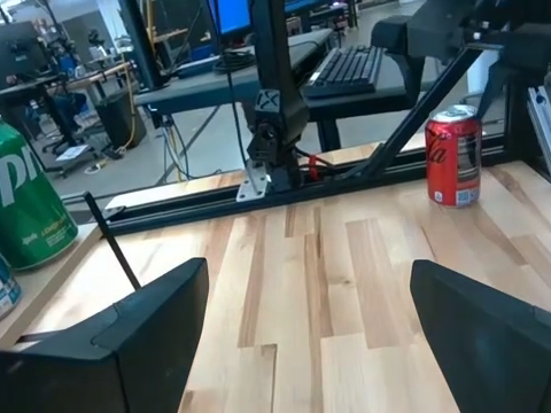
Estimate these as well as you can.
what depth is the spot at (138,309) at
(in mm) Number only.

72

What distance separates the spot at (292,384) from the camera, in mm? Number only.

330

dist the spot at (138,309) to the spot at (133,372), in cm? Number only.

1.3

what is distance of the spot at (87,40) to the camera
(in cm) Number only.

463.5

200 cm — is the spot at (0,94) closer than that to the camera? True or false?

false

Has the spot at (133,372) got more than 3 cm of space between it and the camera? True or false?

true

